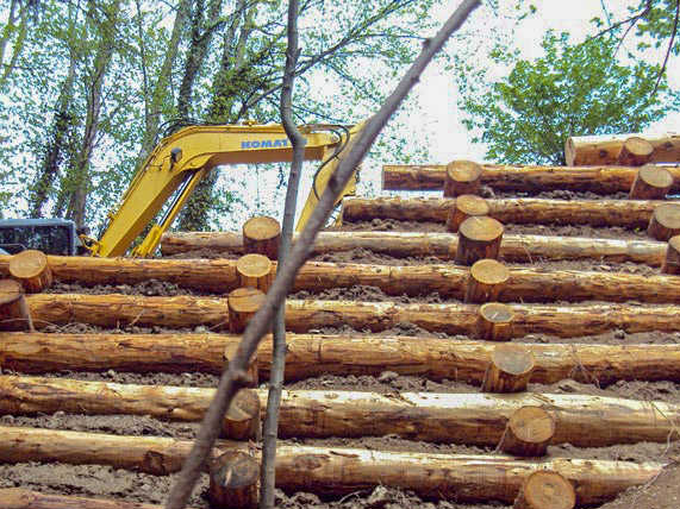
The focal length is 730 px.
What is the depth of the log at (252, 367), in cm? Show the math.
Edge pixels: (226, 344), (258, 383)
Real size ≈ 33.5 cm
Size in the image = √((258 − 226)² + (383 − 344)²) = 50 px
Distance = focal length × real size ÷ size in the image = 730 × 33.5 ÷ 50 = 489.1 cm
